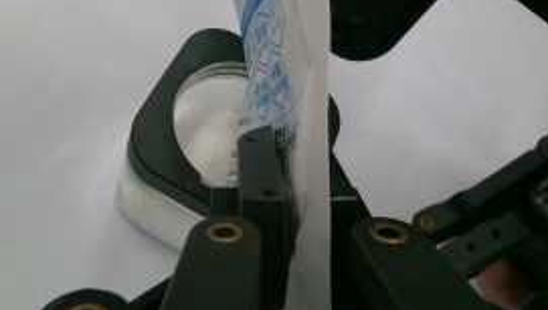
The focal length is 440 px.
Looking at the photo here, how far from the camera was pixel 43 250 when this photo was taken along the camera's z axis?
198mm

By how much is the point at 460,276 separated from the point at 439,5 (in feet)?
1.230

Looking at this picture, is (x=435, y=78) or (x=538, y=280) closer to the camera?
(x=538, y=280)

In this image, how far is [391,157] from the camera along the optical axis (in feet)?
0.997

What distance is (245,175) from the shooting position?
0.298ft

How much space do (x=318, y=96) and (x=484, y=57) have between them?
0.354 meters

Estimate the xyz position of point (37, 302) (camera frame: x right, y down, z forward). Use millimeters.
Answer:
(-107, 67, 189)

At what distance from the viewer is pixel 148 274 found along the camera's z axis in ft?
0.698

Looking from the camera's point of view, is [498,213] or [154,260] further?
[154,260]

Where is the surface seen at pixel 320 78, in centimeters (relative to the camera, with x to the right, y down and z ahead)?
(0.8, -1.4, 8.3)

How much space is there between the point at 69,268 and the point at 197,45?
4.73 inches

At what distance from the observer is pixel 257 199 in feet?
0.268

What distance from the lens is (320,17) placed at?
0.275 ft

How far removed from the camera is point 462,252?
16.3 centimetres

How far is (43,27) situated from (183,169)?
152mm

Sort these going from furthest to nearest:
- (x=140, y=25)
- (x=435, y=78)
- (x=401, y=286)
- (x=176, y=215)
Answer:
(x=435, y=78)
(x=140, y=25)
(x=176, y=215)
(x=401, y=286)

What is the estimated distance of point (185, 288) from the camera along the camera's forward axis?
6.0 cm

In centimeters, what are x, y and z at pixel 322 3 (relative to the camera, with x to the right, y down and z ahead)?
(0.9, -2.8, 8.3)

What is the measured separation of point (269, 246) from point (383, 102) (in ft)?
0.839

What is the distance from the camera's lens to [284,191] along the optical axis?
0.085 m

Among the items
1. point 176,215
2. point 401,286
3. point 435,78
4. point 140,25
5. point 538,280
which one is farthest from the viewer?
point 435,78

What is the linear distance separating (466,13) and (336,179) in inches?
14.37

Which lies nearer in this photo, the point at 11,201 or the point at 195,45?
the point at 195,45
